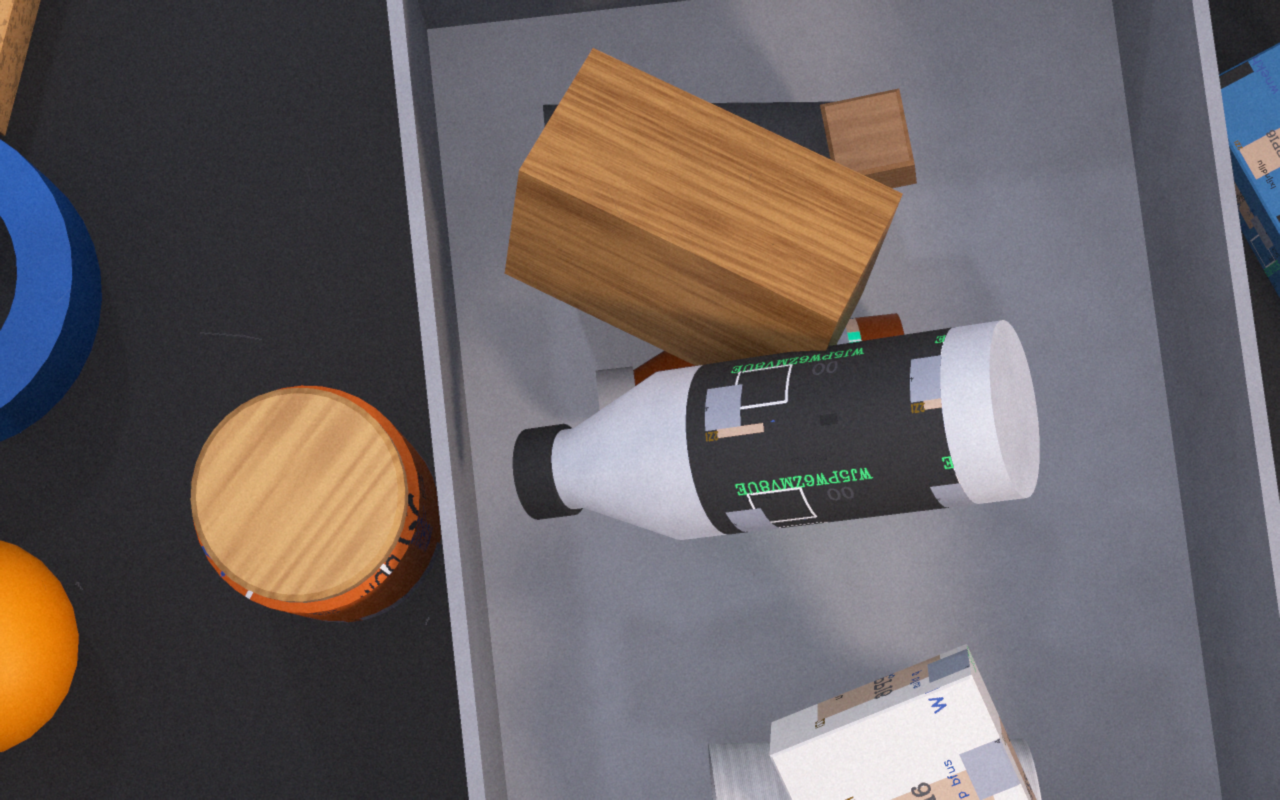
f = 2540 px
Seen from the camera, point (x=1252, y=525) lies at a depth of 0.808 m.
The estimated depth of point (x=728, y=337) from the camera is 0.802 m.
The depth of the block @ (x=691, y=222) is 0.775 m.
